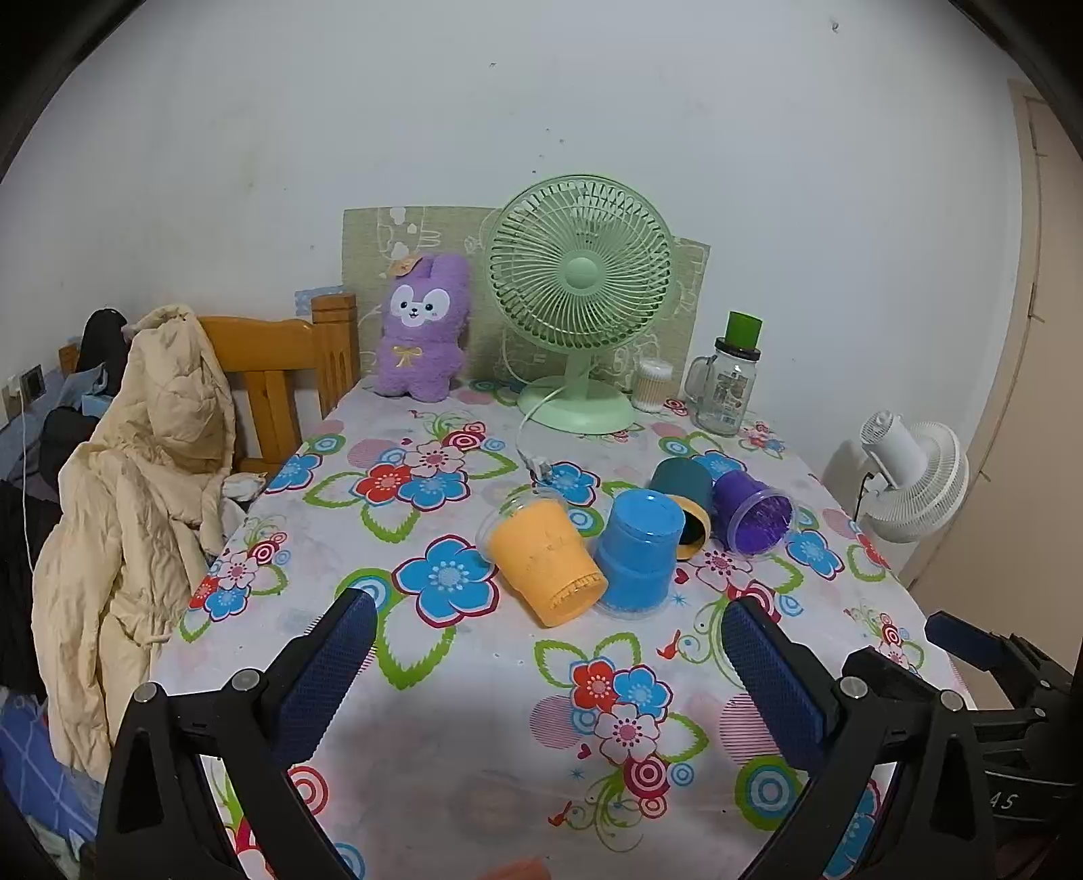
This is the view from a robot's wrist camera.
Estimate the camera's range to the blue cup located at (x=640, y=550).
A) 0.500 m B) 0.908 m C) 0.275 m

C)

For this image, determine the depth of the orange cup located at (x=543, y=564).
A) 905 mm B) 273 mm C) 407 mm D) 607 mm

B)

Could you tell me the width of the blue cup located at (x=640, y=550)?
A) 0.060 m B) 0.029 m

A)

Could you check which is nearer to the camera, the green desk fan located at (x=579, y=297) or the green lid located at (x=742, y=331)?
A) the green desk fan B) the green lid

A)

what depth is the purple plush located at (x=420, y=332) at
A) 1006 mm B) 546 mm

B)

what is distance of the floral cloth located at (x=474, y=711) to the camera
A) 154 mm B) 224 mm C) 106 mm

B)

